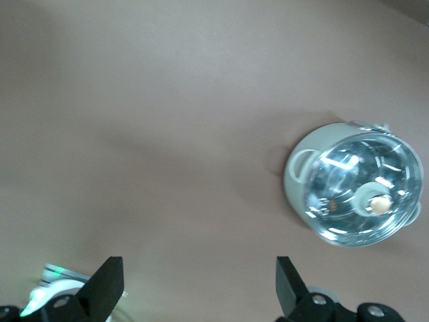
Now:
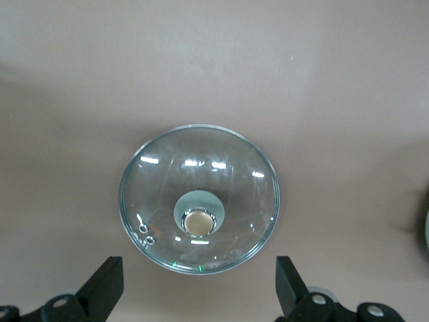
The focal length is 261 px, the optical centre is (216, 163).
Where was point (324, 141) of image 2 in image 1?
[228, 96]
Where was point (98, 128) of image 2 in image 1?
[78, 48]
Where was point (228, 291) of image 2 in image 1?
[146, 190]
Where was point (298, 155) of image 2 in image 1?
[209, 100]
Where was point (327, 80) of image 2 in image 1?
[236, 54]
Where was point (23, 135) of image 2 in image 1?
[24, 38]
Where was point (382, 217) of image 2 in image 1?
[260, 160]
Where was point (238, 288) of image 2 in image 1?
[153, 189]
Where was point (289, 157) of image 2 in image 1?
[203, 101]
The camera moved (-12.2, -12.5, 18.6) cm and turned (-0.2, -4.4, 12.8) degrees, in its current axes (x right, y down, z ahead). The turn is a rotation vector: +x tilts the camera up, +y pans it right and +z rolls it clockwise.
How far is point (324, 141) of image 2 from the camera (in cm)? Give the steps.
In image 1: (228, 96)
Lens distortion: small
Corrected for the turn = (228, 96) rotated by (0.2, 4.4, -12.8) degrees = (233, 92)
Parallax in x = 233 - 324 = -91 px
Pixels from centre = 233 - 216 = 17 px
Depth = (focal length * move right - pixels from centre * move ahead) / parallax = (261 * (-12.2) - 17 * 18.6) / (-91) = (-3184.2 - 316.2) / (-91) = -3500.4 / (-91) = 38.5 cm
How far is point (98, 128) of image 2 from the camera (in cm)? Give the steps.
In image 1: (78, 48)
Lens distortion: small
Corrected for the turn = (78, 48) rotated by (0.2, 4.4, -12.8) degrees = (81, 81)
Parallax in y = 81 - 128 = -47 px
Pixels from centre = 81 - 163 = -82 px
Depth = (focal length * move down - pixels from centre * move ahead) / parallax = (261 * (-12.5) - (-82) * 18.6) / (-47) = (-3262.5 - (-1525.2)) / (-47) = -1737.3 / (-47) = 37.0 cm
